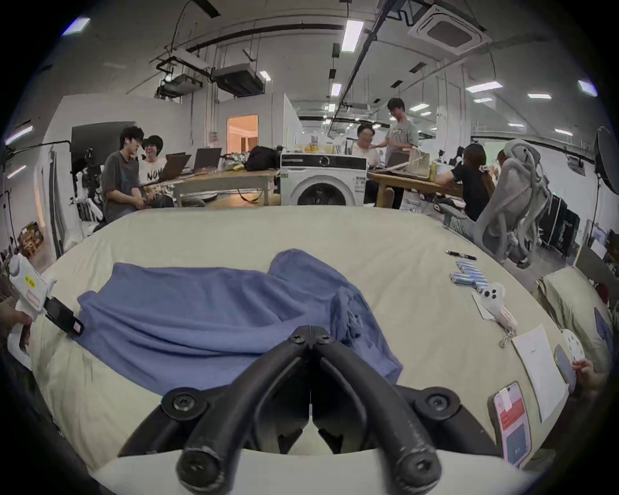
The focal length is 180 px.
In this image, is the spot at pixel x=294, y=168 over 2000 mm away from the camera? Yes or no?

no

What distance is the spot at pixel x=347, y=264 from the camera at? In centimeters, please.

roughly 42 cm

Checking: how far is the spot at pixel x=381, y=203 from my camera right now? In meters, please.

roughly 1.26 m

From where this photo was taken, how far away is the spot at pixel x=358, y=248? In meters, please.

roughly 0.50 m

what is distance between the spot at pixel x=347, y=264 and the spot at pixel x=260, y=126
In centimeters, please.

roughly 626 cm

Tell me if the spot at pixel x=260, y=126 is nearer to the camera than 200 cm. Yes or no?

no

